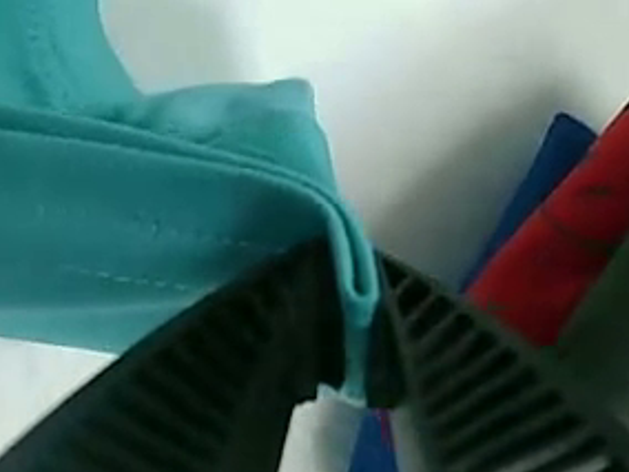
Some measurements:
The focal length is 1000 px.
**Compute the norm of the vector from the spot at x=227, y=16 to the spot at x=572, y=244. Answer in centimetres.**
~10.7 cm

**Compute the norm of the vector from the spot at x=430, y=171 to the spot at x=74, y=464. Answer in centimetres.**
~18.9 cm

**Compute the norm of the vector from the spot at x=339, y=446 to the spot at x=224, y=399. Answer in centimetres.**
~16.5 cm

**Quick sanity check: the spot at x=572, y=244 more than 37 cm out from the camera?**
No

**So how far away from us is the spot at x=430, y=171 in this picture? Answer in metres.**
~0.271 m

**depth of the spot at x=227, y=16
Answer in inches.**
~10.2 in

